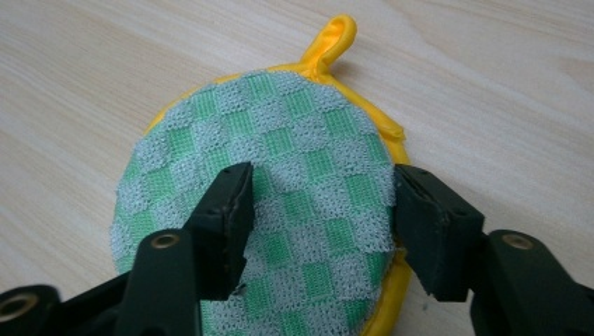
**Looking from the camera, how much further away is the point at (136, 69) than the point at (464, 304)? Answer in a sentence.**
Along the optical axis, the point at (136, 69) is offset behind the point at (464, 304) by 4.9 cm.

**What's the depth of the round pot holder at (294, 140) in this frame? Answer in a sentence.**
From the viewpoint of this photo, the round pot holder at (294, 140) is 10.4 cm away.

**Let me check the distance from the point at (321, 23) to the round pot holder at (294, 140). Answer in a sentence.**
The round pot holder at (294, 140) lies at a distance from the point at (321, 23) of about 7.9 cm.

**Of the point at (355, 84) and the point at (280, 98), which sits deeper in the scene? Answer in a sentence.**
Between the point at (355, 84) and the point at (280, 98), the greater distance from the camera belongs to the point at (355, 84).

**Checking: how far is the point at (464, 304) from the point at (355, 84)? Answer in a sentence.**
As the crow flies, the point at (464, 304) to the point at (355, 84) is 9.9 cm.

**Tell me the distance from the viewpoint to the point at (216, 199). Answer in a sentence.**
In this image, the depth of the point at (216, 199) is roughly 7.0 cm.

